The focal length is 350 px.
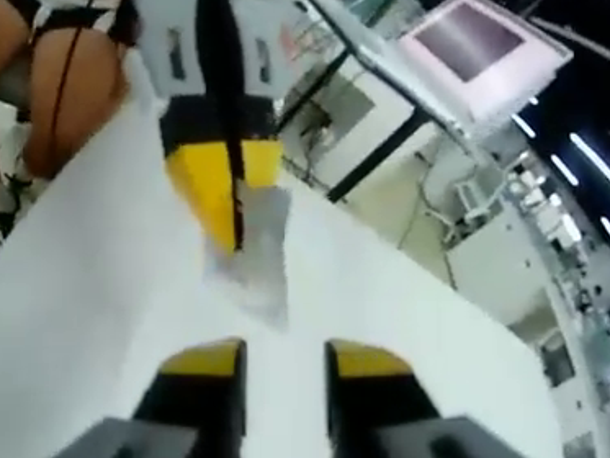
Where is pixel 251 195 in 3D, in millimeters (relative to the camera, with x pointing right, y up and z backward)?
(-21, 13, -134)

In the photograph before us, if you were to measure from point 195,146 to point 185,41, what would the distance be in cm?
5.0

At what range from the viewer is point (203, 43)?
0.486 feet

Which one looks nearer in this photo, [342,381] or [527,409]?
[342,381]

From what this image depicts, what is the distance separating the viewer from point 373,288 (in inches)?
15.70

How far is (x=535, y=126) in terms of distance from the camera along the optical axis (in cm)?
404.9

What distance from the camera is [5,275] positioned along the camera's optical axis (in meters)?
0.139

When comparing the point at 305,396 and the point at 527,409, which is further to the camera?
the point at 527,409

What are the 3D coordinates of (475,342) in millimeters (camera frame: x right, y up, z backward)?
(291, -200, -517)

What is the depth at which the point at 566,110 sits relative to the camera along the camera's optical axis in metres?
3.565

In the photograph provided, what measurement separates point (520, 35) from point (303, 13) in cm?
122.3

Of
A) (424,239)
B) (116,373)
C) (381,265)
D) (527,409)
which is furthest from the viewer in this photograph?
(424,239)

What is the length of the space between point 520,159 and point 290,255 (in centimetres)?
502.1

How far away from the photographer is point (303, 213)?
0.388 m

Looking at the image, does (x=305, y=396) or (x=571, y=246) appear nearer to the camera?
(x=305, y=396)

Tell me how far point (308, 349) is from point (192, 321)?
0.341 ft

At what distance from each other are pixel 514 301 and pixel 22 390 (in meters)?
2.733

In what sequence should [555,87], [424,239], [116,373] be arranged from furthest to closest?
[555,87] → [424,239] → [116,373]

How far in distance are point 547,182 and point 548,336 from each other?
103.09 inches

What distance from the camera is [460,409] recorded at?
1.222ft

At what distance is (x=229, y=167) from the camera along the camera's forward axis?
15.4 cm

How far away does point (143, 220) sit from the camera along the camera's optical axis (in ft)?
0.773

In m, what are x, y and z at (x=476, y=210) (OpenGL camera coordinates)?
(1.577, 0.141, -2.878)
